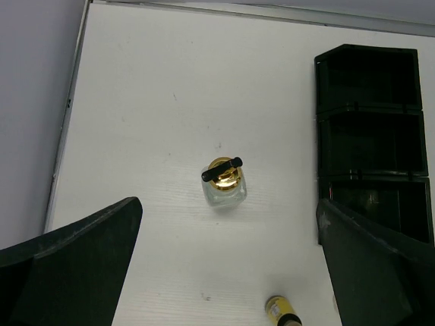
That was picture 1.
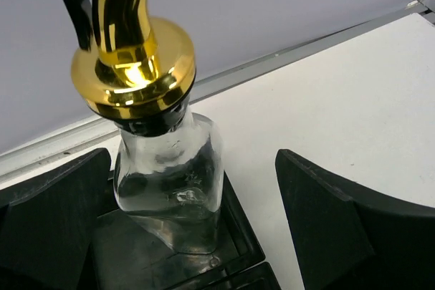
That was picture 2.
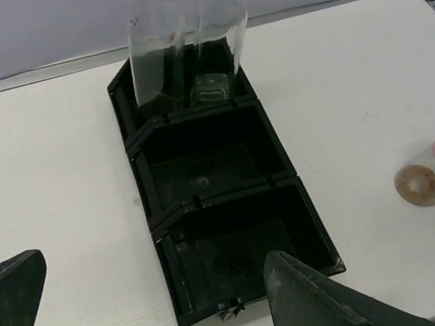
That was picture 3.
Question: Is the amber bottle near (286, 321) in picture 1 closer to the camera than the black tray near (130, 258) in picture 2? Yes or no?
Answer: No

